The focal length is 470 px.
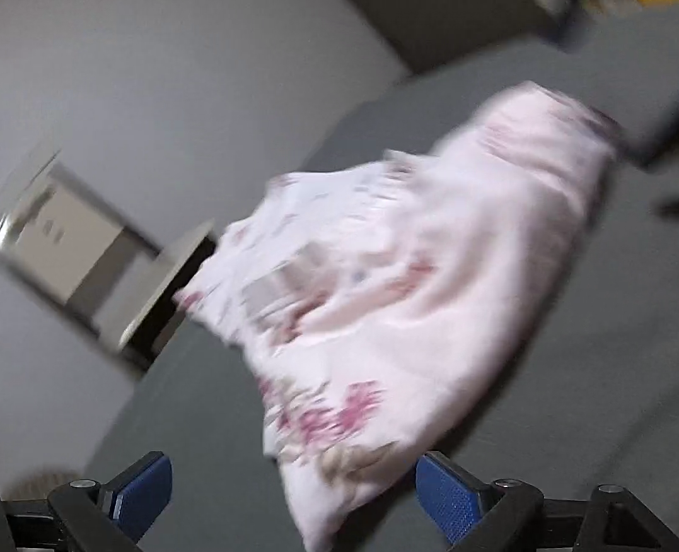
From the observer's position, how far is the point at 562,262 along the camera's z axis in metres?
0.205

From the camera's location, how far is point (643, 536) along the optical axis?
70 millimetres

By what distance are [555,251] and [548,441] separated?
8.7 centimetres

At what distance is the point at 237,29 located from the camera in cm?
183.8

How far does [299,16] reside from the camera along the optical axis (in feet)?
6.631

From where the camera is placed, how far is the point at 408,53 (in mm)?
2392

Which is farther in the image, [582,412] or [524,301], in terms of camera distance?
[524,301]

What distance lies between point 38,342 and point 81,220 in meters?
0.428

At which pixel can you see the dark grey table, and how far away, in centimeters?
(641, 381), 14.3 centimeters

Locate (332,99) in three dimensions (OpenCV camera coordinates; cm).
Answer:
(-1.7, -80.9, 207.8)

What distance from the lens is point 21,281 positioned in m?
1.313

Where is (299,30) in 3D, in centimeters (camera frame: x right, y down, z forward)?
(-15.8, -115.4, 201.3)

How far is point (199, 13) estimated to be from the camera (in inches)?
68.61

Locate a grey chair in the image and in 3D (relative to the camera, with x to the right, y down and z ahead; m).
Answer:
(87,261), at (-0.788, -0.066, 1.356)

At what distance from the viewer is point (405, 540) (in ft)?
0.568

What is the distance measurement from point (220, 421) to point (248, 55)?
1869 mm

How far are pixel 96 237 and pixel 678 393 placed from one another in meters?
1.540

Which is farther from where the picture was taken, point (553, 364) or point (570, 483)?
point (553, 364)

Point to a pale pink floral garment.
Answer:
[395, 311]

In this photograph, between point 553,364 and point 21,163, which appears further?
point 21,163
